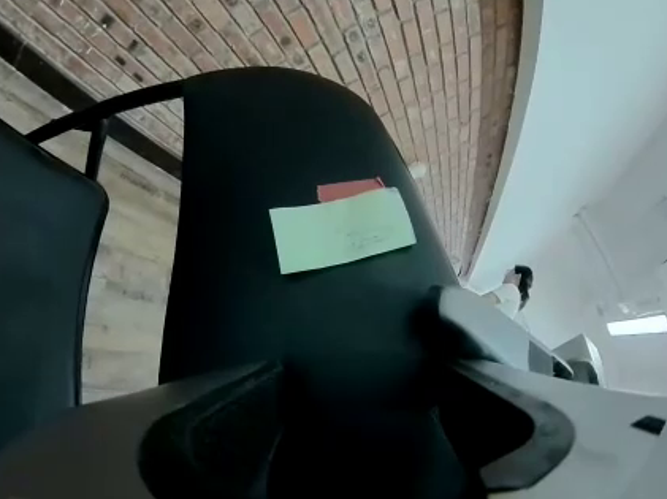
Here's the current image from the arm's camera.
Find the green note. Give the pixel, then the depth in m. It may not be in the frame, in which case answer "can't see it".
Answer:
(344, 232), 0.122 m
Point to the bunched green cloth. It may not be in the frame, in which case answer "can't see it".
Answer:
can't see it
Locate a red note and estimate the distance from the camera (m). It may not be in the frame, in which case answer "can't see it".
Answer:
(350, 187), 0.139 m
